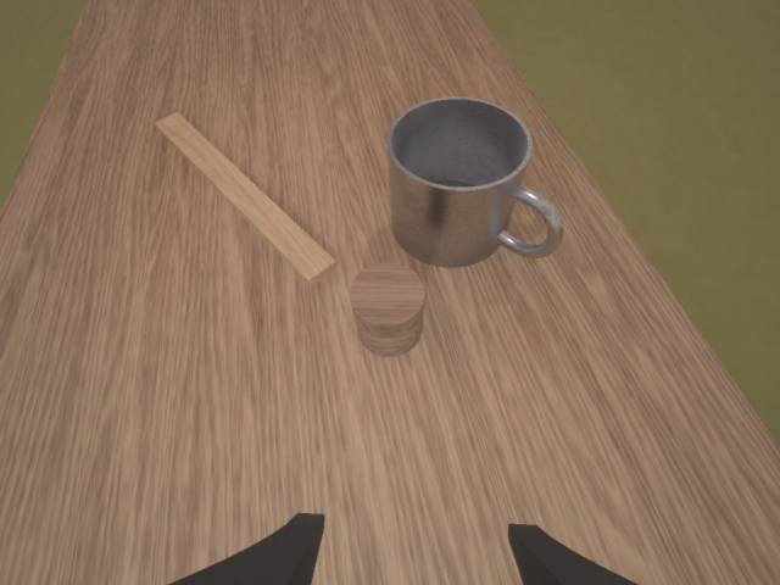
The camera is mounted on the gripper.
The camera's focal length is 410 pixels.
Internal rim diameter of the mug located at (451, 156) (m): 0.09
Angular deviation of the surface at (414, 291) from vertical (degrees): 90
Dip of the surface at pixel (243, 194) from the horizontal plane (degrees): 0
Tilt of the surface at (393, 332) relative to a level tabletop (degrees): 90
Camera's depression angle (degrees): 58
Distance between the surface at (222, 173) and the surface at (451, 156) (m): 0.21
